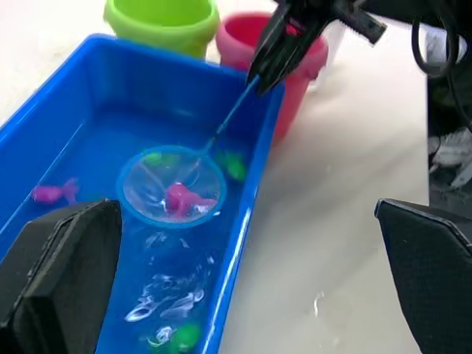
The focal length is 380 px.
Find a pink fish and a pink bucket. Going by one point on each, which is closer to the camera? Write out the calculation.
Pink fish: at (44, 193), depth: about 29.7 cm
Pink bucket: at (237, 38), depth: about 37.5 cm
Compare the depths: 29.7 < 37.5
Answer: pink fish
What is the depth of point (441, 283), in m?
0.072
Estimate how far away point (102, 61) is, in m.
0.350
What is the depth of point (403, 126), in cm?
46.6
